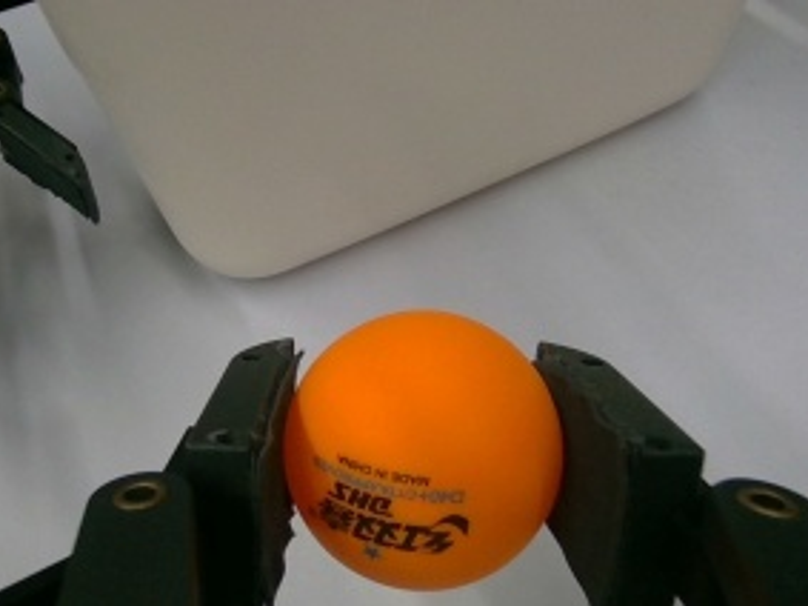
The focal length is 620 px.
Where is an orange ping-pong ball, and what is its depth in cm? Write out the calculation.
Location: (415, 444)
Opposite edges: (423, 313), (423, 590)
Apparent size = 590 − 313 = 277 px
Actual size ≈ 3.3 cm
Depth = focal length × actual size / apparent size = 620 × 3.3 / 277 = 7.4 cm
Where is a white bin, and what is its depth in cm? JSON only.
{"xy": [378, 110], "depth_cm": 19.4}
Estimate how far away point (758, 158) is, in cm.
25.3
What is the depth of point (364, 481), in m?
0.068
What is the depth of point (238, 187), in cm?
20.0
